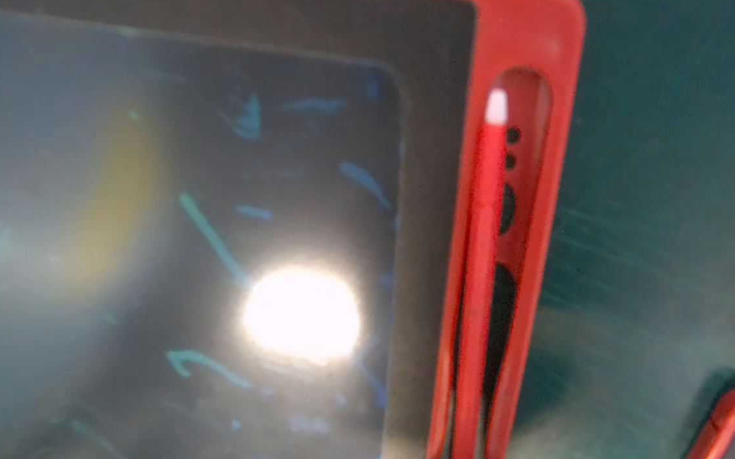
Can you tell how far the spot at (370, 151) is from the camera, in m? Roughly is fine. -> The spot at (370, 151) sits about 0.07 meters away.
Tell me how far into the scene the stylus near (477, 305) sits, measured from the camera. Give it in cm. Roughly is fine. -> The depth is 7 centimeters.
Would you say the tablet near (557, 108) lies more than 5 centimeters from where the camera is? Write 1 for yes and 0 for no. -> 1
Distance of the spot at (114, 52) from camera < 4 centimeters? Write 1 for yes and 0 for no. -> 0
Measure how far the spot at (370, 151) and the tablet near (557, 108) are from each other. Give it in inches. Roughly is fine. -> About 1 inch apart.
